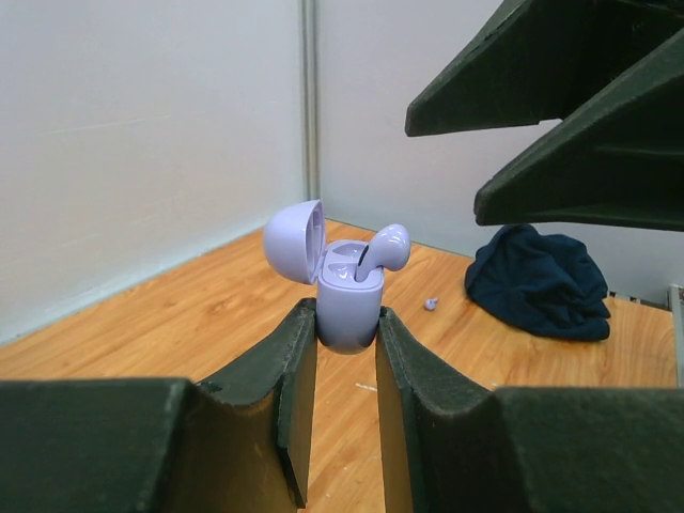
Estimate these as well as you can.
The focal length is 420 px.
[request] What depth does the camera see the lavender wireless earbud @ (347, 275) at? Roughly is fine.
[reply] Depth: 12 cm.
